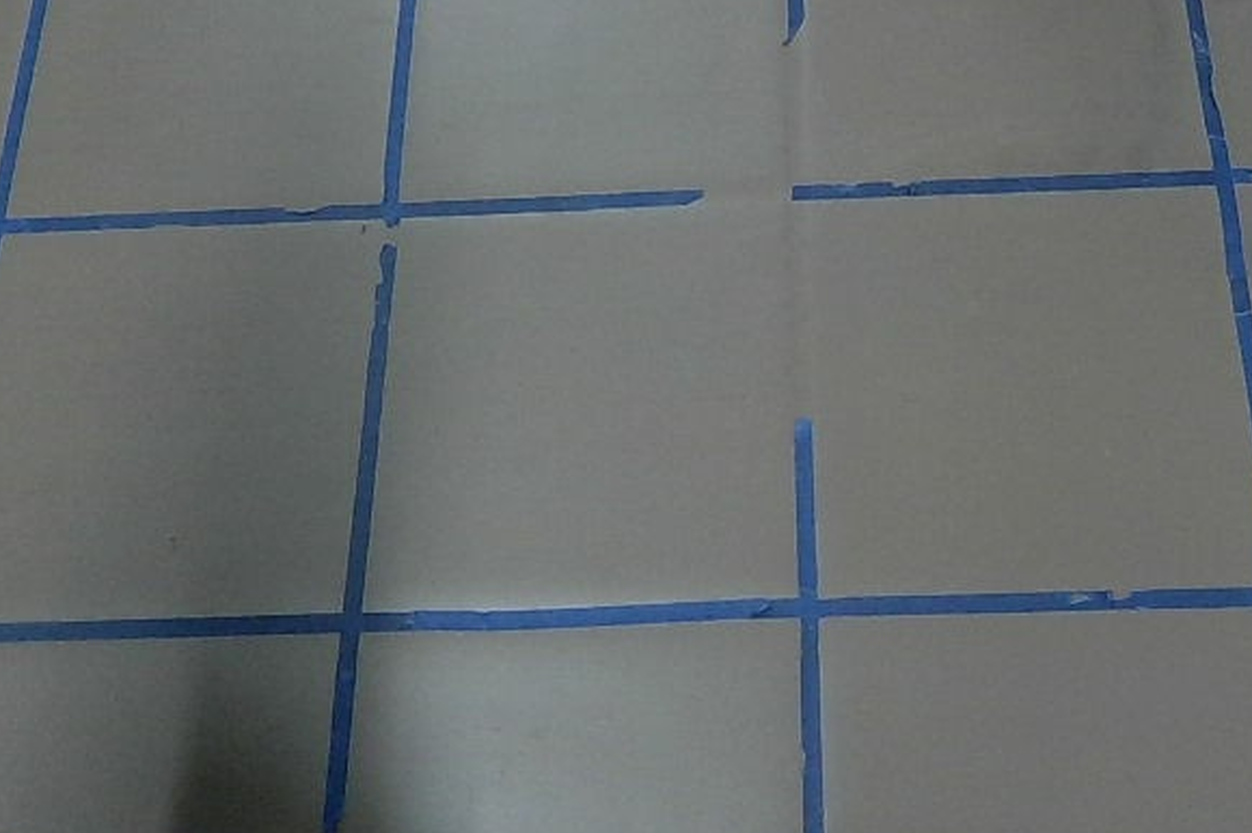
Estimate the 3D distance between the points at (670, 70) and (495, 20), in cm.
11.7
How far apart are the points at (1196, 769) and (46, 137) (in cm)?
75.4
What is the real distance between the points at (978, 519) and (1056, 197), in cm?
19.3
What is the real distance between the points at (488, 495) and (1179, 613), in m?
0.37
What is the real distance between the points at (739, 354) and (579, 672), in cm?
18.9
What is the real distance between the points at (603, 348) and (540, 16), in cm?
22.7
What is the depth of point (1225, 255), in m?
0.85
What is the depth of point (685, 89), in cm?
91.5
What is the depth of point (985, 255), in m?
0.86
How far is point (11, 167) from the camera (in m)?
0.92
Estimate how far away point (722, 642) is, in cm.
77.8
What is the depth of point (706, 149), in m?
0.90
